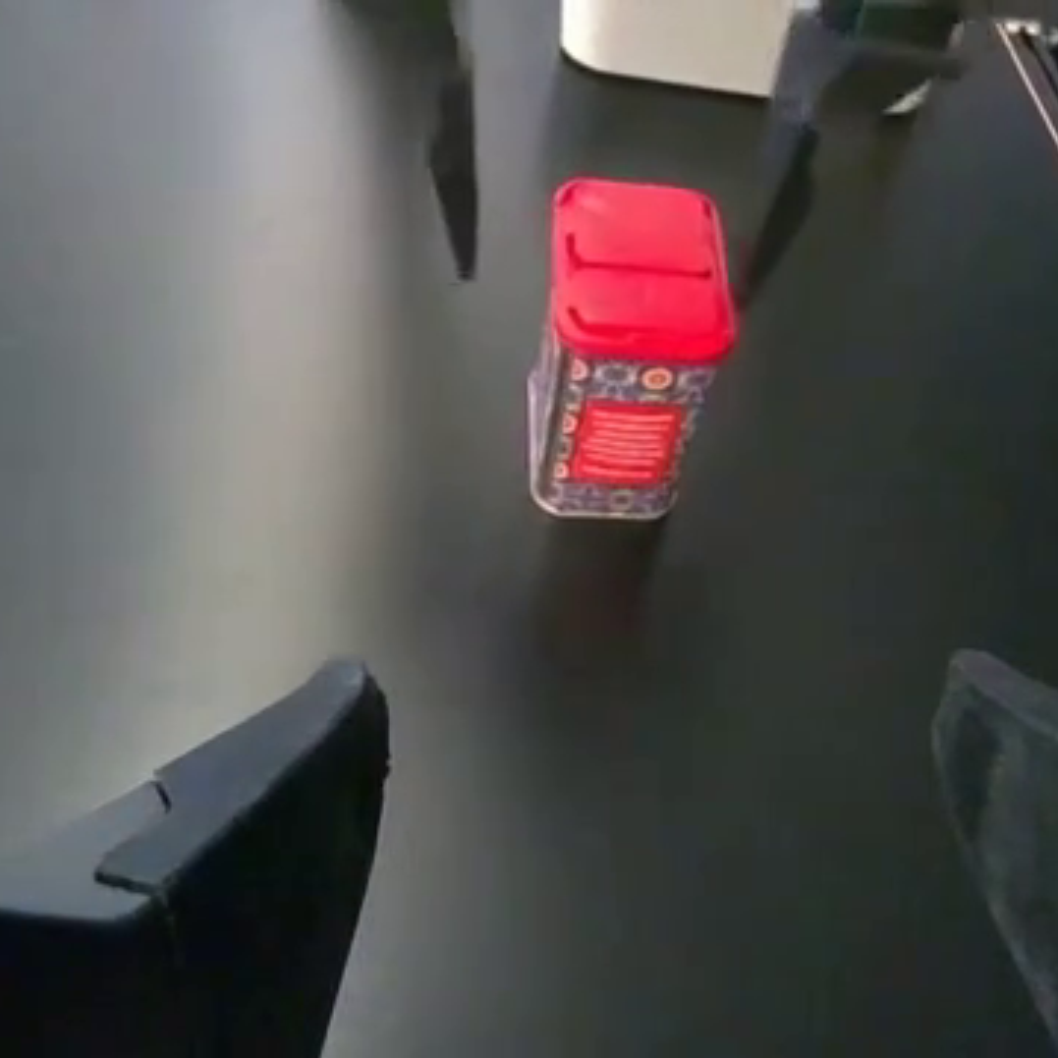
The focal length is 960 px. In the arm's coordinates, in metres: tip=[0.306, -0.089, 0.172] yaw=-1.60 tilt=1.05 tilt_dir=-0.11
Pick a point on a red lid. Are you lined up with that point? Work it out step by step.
Red lid: pixel (638, 249)
Where the gripper would land if lowered vertically: (527, 1028)
Gap right in the image ~ 0.014 m
Gap up in the image ~ 0.168 m
Image right, in the arm's axes = (cos(yaw), sin(yaw)) = (cos(-1.60), sin(-1.60)) = (-0.029, -1.000)
Image up, in the arm's axes = (-sin(yaw), cos(yaw)) = (1.000, -0.029)
Move = gap right * image right + gap up * image up = 0.014 * (-0.029, -1.000) + 0.168 * (1.000, -0.029) = (0.168, -0.019) m
Goal = tip + move = (0.306, -0.089) + (0.168, -0.019) = (0.474, -0.108) m
Distance to move = sqrt(0.168**2 + (-0.019)**2) = 0.169 m
Lined up (within 0.02 m)? 0.169 >= 0.02, so no
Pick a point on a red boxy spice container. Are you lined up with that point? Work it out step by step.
Red boxy spice container: pixel (638, 337)
Where the gripper would land if lowered vertically: (527, 1028)
Gap right in the image ~ 0.015 m
Gap up in the image ~ 0.140 m
Image right, in the arm's axes = (cos(yaw), sin(yaw)) = (cos(-1.60), sin(-1.60)) = (-0.029, -1.000)
Image up, in the arm's axes = (-sin(yaw), cos(yaw)) = (1.000, -0.029)
Move = gap right * image right + gap up * image up = 0.015 * (-0.029, -1.000) + 0.140 * (1.000, -0.029) = (0.140, -0.019) m
Goal = tip + move = (0.306, -0.089) + (0.140, -0.019) = (0.446, -0.108) m
Distance to move = sqrt(0.140**2 + (-0.019)**2) = 0.141 m
Lined up (within 0.02 m)? 0.141 >= 0.02, so no
